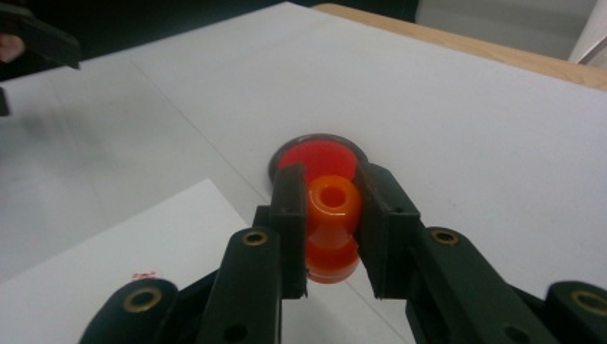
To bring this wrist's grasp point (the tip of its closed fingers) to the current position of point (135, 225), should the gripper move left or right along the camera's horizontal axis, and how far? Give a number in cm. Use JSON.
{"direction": "left", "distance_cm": 11.9}

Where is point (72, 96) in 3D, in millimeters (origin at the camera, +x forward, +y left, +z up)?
(350, 262, 85)

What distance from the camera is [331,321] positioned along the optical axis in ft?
0.493

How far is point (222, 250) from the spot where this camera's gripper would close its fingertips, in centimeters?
10.0

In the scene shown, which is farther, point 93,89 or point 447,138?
point 93,89

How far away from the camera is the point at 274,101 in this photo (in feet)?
1.018

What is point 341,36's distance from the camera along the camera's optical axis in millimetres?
424

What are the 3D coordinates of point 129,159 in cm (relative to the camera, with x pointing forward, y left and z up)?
(25.8, 14.4, 1.0)

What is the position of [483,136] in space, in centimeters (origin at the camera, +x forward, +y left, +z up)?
(24.3, -14.2, 2.7)

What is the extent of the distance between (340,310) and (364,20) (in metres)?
0.480

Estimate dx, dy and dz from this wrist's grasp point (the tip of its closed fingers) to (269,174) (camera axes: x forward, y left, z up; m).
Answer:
(0.106, 0.032, 0.005)

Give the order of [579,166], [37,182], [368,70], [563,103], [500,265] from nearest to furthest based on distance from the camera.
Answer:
[500,265], [579,166], [37,182], [563,103], [368,70]

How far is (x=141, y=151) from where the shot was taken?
26.6 centimetres

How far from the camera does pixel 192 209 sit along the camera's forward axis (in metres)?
0.211

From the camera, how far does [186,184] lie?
0.231 meters

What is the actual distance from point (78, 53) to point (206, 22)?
0.346 m

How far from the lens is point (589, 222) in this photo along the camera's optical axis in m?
0.178

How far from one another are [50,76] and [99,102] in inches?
4.89

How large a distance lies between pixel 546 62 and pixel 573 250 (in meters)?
0.301

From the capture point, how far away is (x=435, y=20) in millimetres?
1583

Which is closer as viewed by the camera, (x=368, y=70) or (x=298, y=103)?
(x=298, y=103)

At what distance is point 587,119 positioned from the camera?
24.8cm

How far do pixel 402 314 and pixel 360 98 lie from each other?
0.207 metres

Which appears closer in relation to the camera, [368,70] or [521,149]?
[521,149]

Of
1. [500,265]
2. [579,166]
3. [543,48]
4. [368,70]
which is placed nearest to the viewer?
[500,265]

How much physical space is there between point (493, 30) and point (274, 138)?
158.1cm

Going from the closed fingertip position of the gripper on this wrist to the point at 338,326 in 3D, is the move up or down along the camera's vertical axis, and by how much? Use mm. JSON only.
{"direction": "down", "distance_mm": 67}
